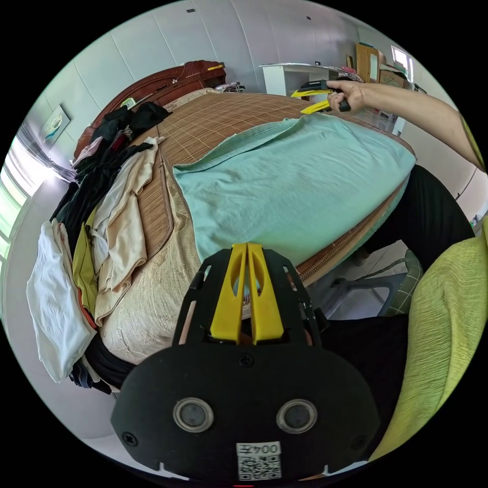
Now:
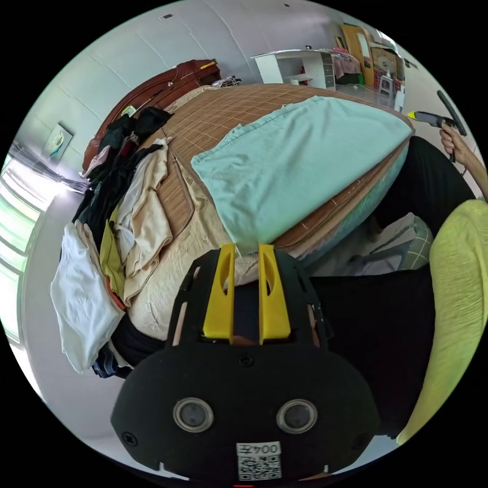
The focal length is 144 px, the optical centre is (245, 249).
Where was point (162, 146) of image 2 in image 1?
[153, 146]
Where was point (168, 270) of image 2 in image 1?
[138, 299]
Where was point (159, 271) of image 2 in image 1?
[130, 297]
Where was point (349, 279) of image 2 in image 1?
[338, 327]
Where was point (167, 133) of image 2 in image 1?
[160, 133]
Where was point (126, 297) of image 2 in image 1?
[97, 316]
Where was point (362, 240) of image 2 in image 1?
[346, 264]
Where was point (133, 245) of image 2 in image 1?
[107, 257]
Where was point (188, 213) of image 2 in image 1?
[166, 232]
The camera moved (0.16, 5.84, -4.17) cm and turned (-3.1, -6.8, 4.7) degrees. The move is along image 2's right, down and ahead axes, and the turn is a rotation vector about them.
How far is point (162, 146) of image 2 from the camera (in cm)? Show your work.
Same point in image 1: (153, 146)
Lens distortion: too large to triangulate
Estimated depth: about 70.9 cm
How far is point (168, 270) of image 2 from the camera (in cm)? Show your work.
Same point in image 1: (138, 299)
Lens distortion: too large to triangulate
Estimated depth: about 31.6 cm
